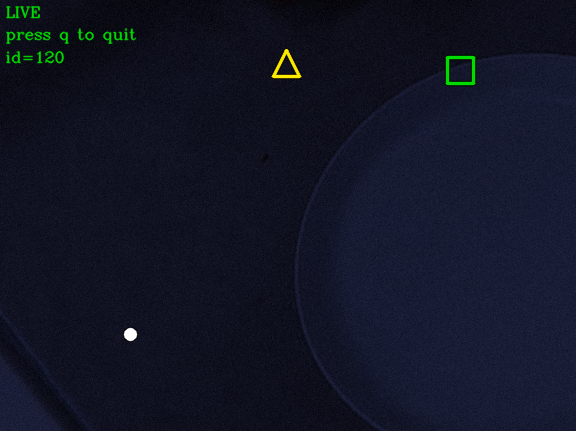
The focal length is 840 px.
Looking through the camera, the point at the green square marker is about thirty-nine centimetres away.
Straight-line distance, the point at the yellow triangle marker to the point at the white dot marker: sixteen centimetres.
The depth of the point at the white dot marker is forty-three centimetres.
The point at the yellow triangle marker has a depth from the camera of forty-six centimetres.
